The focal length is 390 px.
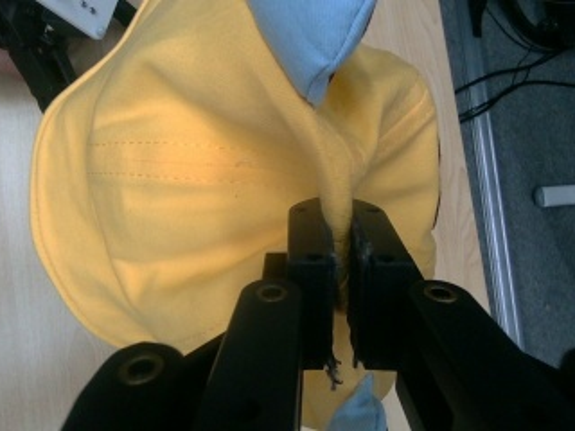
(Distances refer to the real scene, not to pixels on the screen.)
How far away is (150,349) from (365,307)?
0.042m

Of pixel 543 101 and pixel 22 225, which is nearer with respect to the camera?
pixel 22 225

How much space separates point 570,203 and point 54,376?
1570mm

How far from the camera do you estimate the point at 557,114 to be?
139.9cm

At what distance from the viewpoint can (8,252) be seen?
351 millimetres

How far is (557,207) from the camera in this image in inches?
53.76

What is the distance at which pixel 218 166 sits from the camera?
138 millimetres

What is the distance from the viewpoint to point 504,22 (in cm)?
135.2

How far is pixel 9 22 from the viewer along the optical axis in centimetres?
28.2

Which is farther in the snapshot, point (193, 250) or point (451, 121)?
point (451, 121)

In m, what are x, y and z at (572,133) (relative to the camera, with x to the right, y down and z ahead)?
(1.053, -0.303, 1.414)

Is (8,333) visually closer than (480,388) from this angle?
No

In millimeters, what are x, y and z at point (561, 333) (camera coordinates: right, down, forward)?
(950, 408, 1328)

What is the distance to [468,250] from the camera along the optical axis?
50.2cm

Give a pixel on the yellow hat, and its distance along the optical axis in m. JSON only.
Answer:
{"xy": [184, 180], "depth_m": 0.140}

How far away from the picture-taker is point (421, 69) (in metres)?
0.502

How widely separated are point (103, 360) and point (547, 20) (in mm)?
1730

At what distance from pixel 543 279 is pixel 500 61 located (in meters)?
0.767
